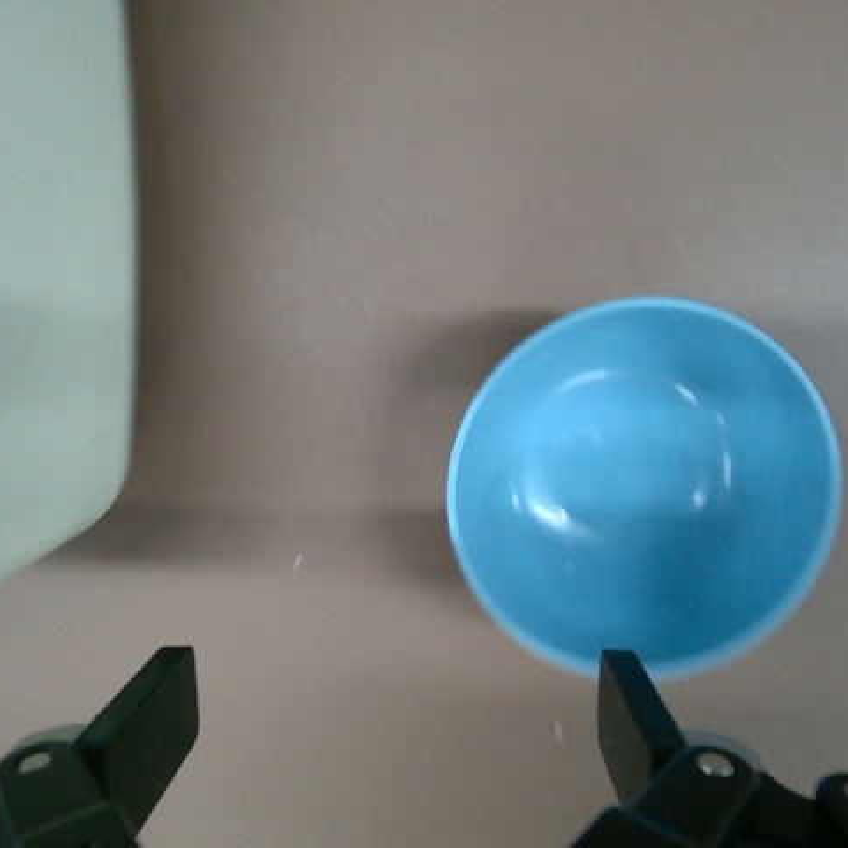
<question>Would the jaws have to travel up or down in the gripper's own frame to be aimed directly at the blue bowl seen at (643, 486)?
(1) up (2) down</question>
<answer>(1)</answer>
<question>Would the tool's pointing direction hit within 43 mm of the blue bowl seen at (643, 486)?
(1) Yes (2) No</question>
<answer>(2)</answer>
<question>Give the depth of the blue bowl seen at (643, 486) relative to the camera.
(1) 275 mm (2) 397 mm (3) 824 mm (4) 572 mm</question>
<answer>(1)</answer>
